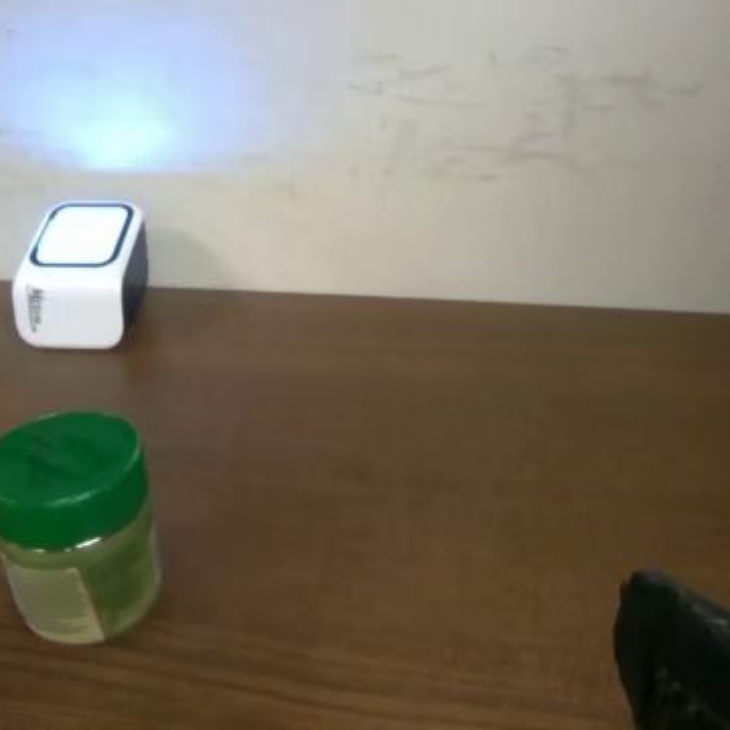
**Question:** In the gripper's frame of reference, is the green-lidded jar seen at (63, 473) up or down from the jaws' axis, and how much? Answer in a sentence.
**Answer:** The up/down offset of the green-lidded jar seen at (63, 473) from the tool axis, in gripper coordinates, is 7.8 cm down.

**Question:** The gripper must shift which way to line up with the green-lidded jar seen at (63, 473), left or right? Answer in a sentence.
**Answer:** With the gripper as reference, the green-lidded jar sits to the left.

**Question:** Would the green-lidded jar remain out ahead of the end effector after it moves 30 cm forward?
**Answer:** No.

